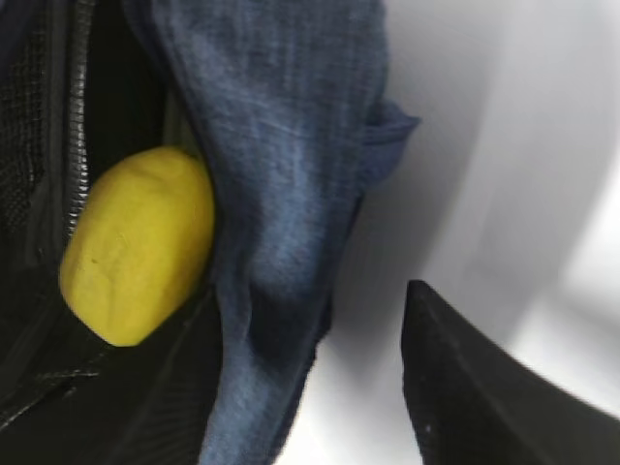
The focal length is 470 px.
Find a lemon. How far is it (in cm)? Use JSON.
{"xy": [136, 242], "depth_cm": 16.7}
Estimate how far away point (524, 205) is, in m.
0.142
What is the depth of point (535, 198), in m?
0.139
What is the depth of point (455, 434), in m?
0.081
